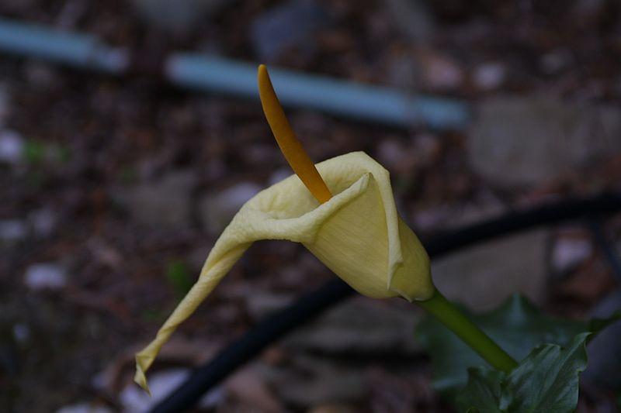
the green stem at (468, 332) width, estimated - 0.4 inches
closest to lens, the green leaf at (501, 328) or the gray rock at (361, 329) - the green leaf
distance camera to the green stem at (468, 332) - 22.6 inches
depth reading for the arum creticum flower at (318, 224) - 20.7 inches
